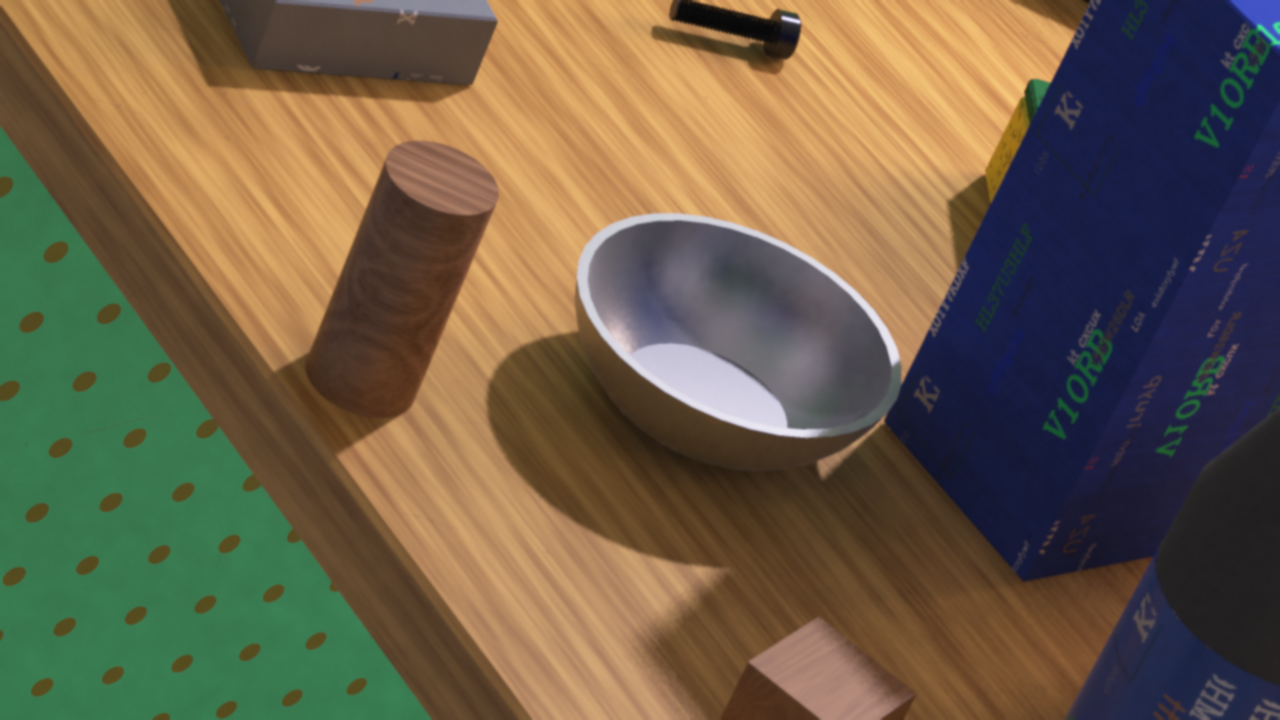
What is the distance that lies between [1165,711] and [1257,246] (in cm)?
18.0

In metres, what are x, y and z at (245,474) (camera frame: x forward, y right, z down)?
(2.088, -0.184, 0.053)

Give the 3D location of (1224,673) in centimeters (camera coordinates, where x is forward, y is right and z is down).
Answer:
(104.1, 13.5, 7.3)

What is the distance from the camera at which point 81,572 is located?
207.0cm

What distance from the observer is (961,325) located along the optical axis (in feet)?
4.089

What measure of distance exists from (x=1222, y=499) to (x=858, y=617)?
0.184 m

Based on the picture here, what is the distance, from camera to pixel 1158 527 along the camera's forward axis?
126.1 cm

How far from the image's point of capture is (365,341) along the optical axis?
3.869 ft

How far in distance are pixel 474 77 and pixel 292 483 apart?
194mm

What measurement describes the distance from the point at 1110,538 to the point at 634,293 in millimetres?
149

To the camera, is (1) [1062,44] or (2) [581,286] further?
(1) [1062,44]

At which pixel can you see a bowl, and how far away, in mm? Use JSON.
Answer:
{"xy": [731, 342], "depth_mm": 1269}

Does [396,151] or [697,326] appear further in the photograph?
[697,326]

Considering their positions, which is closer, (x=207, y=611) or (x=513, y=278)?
(x=513, y=278)

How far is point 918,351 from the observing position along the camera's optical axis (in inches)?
49.65

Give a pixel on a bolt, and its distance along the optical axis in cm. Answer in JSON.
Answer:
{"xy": [744, 25], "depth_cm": 140.6}

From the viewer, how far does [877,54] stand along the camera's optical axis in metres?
1.440

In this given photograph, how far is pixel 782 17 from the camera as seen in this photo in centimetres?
140.6

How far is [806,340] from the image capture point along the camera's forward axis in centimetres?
126.7
